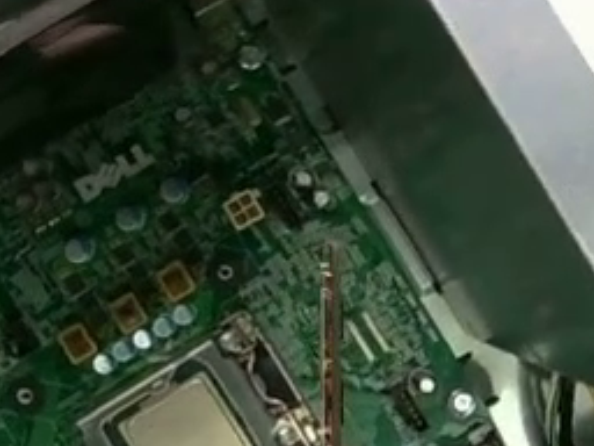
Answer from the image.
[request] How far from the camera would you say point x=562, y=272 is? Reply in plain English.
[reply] The depth of point x=562, y=272 is 18.0 cm.
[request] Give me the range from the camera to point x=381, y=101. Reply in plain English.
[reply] The distance between the lens and point x=381, y=101 is 24.1 cm.
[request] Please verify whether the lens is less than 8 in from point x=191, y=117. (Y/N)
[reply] N
